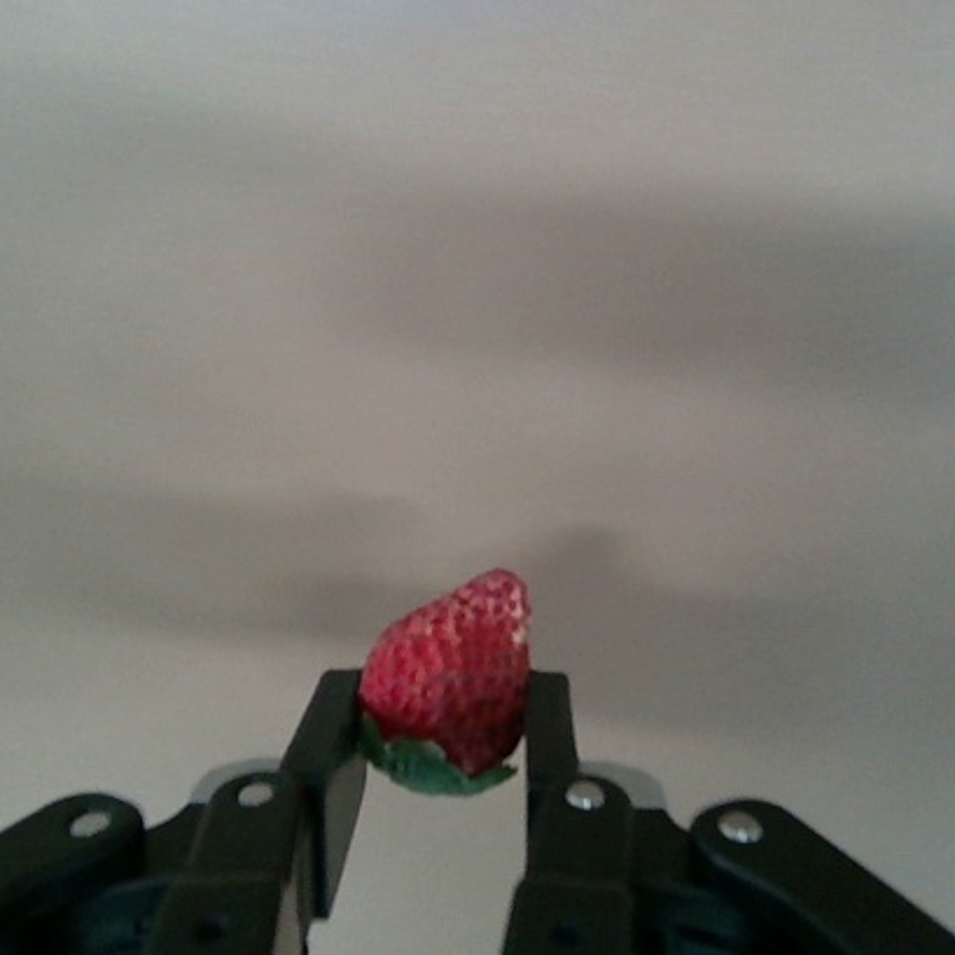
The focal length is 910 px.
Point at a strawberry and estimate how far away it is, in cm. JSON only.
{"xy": [442, 692], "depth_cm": 13.8}
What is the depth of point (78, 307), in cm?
19.2
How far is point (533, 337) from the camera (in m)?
0.189
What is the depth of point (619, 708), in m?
0.218
